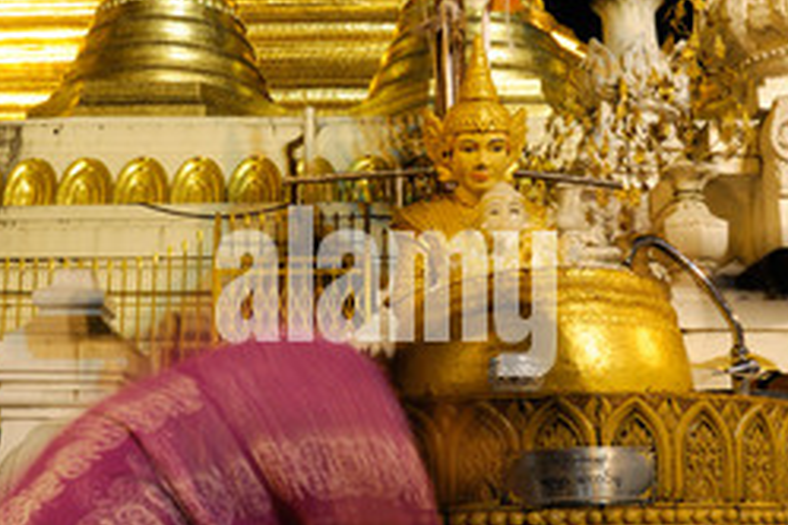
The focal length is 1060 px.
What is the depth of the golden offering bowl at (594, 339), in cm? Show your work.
Opposite edges: (392, 360), (688, 358)
True size ≈ 36.8 cm
Size in the image = √((688 − 392)² + (360 − 358)²) = 296 px
Depth = focal length × true size ÷ size in the image = 1060 × 36.8 ÷ 296 = 131.8 cm
